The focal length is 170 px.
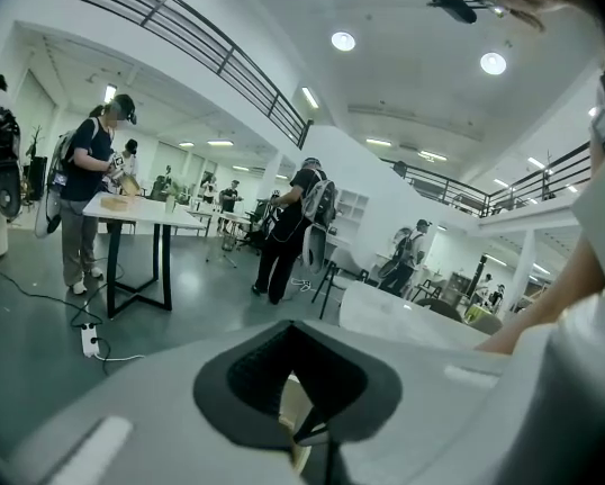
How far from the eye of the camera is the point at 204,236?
2.95 meters

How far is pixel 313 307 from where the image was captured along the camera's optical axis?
1975 mm

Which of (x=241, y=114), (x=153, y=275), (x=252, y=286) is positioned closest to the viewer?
(x=153, y=275)

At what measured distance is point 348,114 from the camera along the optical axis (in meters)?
5.90

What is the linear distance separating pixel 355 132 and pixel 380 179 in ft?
16.80

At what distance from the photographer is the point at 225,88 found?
2.06 m

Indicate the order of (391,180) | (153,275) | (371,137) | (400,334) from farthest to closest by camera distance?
(371,137), (391,180), (153,275), (400,334)

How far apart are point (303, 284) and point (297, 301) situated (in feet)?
1.90

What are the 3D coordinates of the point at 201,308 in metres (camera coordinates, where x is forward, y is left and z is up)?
(1.220, 0.821, -0.558)

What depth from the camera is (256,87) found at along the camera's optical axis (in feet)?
8.34

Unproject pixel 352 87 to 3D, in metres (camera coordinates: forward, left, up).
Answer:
(4.476, -1.809, 5.270)

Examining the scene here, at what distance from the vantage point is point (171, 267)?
1.57 m

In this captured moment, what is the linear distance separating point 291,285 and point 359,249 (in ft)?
6.77

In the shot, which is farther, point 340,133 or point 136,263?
point 340,133

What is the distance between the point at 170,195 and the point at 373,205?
12.347 feet

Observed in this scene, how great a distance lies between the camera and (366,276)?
6.488ft

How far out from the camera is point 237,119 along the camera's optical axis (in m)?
2.57

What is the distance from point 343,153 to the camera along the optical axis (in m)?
3.94

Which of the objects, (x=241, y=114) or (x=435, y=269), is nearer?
(x=241, y=114)

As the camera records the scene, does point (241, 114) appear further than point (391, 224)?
No

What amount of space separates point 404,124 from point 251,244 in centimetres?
692.0

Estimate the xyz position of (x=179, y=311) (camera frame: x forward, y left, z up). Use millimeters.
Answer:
(1075, 938, -541)

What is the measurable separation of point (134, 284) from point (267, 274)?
126.5 centimetres
